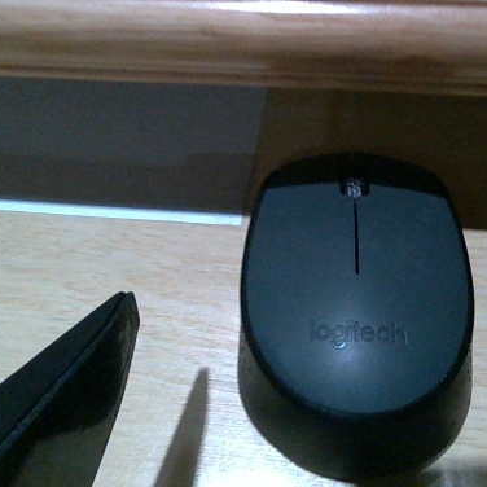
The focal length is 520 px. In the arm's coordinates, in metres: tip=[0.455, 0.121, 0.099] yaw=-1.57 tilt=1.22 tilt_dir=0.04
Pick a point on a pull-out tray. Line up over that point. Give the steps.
Pull-out tray: at (8, 277)
Spot straight below the gripper: (335, 347)
Gap right in the image ≈ -0.102 m
Gap up in the image ≈ 0.034 m
Image right, in the arm's axes = (cos(yaw), sin(yaw)) = (cos(-1.57), sin(-1.57)) = (0.001, -1.000)
Image up, in the arm's axes = (-sin(yaw), cos(yaw)) = (1.000, 0.001)
Move = gap right · image right + gap up · image up = -0.102 · (0.001, -1.000) + 0.034 · (1.000, 0.001) = (0.034, 0.102) m
New position = tip + move = (0.455, 0.121) + (0.034, 0.102) = (0.489, 0.223) m
Distance to move = √(0.034² + 0.102²) = 0.108 m
Already lined up (within 0.02 m)? 0.108 ≥ 0.02, so no
